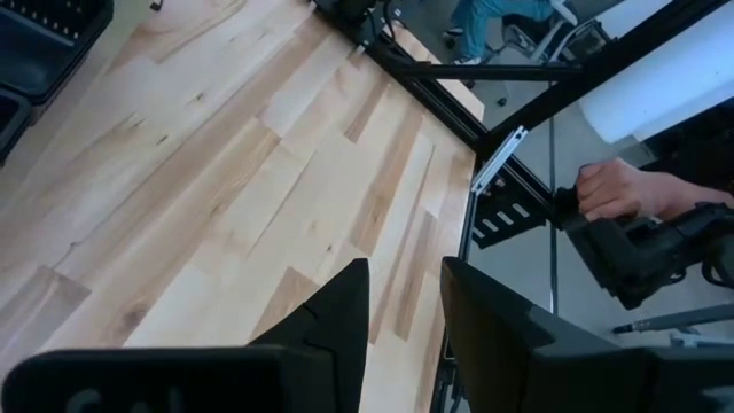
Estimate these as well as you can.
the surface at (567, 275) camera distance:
2564 mm
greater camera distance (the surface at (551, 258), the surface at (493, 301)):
the surface at (551, 258)
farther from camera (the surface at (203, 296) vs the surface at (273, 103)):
the surface at (273, 103)
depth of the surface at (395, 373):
431 mm
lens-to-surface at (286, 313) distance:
384 mm
